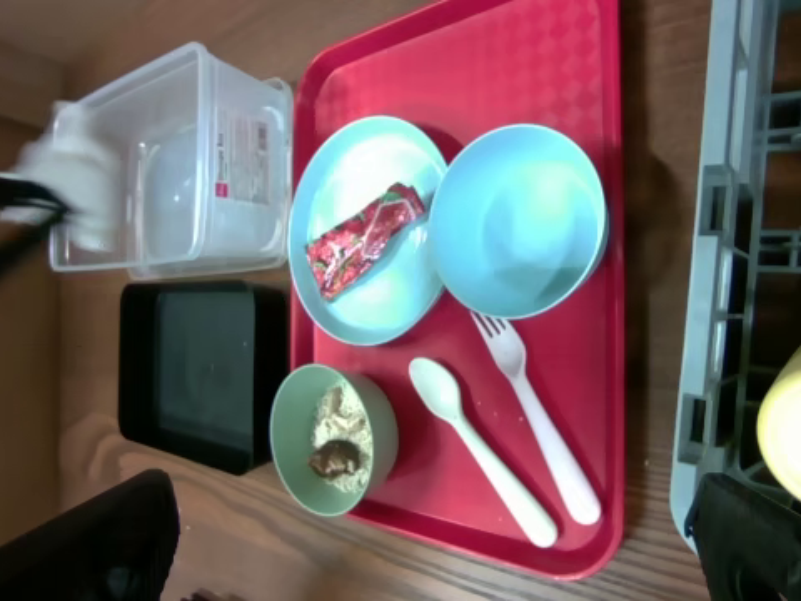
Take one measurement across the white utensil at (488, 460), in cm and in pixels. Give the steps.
Actual size ≈ 15.7 cm
Edge pixels: (417, 359), (548, 546)
Apparent size = √((548 − 417)² + (546 − 359)²) = 228 px
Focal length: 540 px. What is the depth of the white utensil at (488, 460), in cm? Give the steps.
Depth = focal length × actual size / apparent size = 540 × 15.7 / 228 = 37.2 cm
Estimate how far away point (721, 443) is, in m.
0.259
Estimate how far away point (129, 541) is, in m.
0.080
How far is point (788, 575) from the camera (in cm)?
7.0
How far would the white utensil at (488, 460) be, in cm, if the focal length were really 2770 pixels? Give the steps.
Depth = focal length × actual size / apparent size = 2770 × 15.7 / 228 = 190.7 cm
